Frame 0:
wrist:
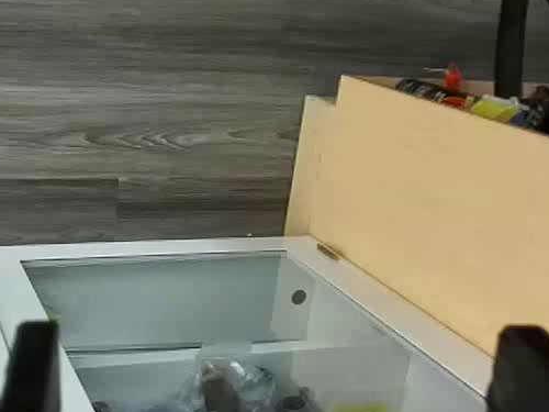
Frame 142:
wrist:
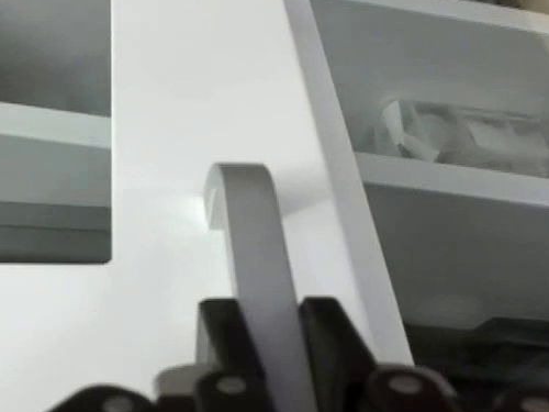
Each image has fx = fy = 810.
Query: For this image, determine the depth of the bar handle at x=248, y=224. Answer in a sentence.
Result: By my estimate, the bar handle at x=248, y=224 is 0.6 feet from the camera.
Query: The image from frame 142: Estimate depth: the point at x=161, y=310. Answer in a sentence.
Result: The point at x=161, y=310 is at a depth of 0.6 feet.
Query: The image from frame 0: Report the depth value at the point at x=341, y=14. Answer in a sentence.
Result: The range from the camera to the point at x=341, y=14 is 5.0 feet.
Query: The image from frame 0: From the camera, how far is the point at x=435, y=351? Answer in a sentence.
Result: Seen from the camera, the point at x=435, y=351 lies at a depth of 3.7 feet.
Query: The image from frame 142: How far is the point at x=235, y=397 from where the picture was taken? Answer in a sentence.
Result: The point at x=235, y=397 lies at roughly 0.4 feet from the camera.
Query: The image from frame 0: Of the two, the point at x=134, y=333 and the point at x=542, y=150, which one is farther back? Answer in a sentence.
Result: Of the point at x=134, y=333 and the point at x=542, y=150, the one sitting further away is the point at x=134, y=333.
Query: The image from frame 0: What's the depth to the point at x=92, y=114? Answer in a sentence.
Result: Looking through the camera, the point at x=92, y=114 is about 4.4 feet away.
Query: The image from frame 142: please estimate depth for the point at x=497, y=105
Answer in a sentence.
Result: The camera is separated from the point at x=497, y=105 by 2.4 feet.
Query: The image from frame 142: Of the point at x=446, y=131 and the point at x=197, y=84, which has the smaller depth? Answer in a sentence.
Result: When the point at x=446, y=131 and the point at x=197, y=84 are compared by distance to the camera, the closer is the point at x=197, y=84.
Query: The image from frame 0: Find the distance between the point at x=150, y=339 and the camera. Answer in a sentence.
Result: From the lens, the point at x=150, y=339 is about 4.5 feet away.
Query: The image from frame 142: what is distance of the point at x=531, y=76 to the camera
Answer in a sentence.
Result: In camera coordinates, the point at x=531, y=76 has a depth of 2.4 feet.
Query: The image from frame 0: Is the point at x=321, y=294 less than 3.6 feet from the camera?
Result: no
